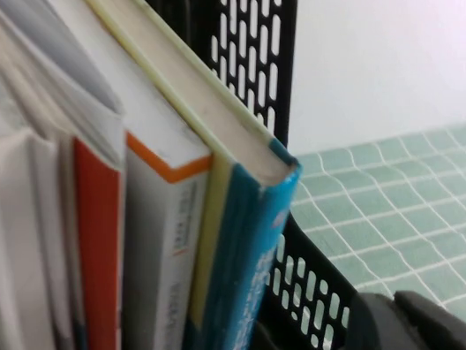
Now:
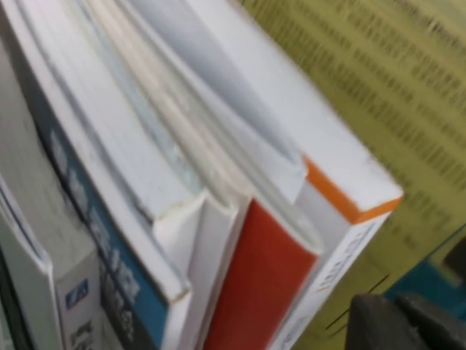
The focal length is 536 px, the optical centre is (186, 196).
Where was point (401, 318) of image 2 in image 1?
on the gripper
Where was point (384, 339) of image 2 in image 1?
on the gripper
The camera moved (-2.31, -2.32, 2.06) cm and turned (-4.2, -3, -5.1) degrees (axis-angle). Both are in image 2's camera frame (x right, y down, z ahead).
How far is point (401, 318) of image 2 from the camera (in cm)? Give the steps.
Match in image 1: it moves with the camera, so can't triangulate
Depth ~ 9.9 cm
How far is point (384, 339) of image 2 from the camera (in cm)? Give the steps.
Match in image 1: it moves with the camera, so can't triangulate
Depth ~ 9.2 cm
